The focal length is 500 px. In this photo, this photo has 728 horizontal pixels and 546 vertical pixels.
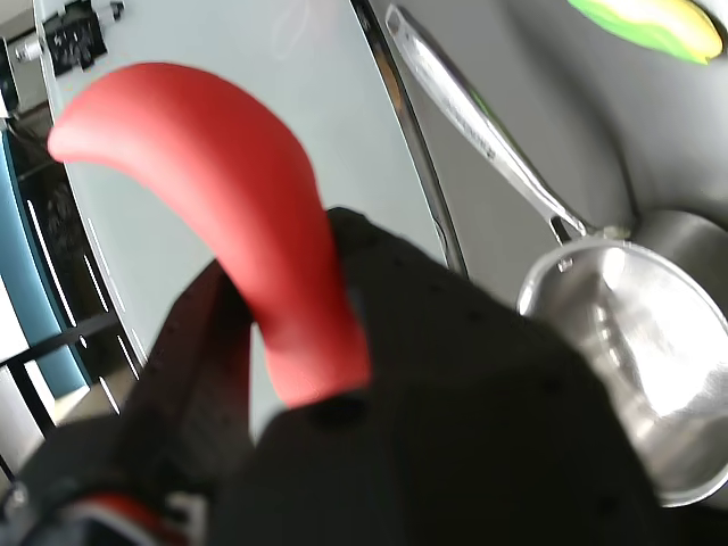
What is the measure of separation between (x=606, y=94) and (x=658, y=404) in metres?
0.271

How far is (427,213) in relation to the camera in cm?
63.2

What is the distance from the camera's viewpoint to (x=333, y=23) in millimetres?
522

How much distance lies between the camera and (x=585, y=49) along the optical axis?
0.302 metres

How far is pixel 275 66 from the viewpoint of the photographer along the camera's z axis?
20.31 inches

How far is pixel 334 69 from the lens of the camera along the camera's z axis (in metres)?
0.542

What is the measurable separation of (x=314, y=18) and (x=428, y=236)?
12.46 inches

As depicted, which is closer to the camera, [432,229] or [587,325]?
[587,325]

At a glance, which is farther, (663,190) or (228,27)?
(228,27)

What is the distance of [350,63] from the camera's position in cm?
54.6

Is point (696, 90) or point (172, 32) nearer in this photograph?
point (696, 90)

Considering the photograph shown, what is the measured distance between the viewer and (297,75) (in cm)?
52.9

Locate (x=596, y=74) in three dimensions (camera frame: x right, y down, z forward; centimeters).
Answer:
(18.5, -15.3, 30.5)

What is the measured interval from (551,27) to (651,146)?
12.2 cm

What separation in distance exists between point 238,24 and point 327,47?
0.110m

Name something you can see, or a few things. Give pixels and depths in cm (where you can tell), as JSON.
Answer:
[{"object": "chilli", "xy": [226, 215]}, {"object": "steel pan", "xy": [636, 330], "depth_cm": 36.8}]

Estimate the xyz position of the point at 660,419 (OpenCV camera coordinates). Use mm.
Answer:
(276, 128, 349)

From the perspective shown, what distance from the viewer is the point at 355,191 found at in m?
0.592
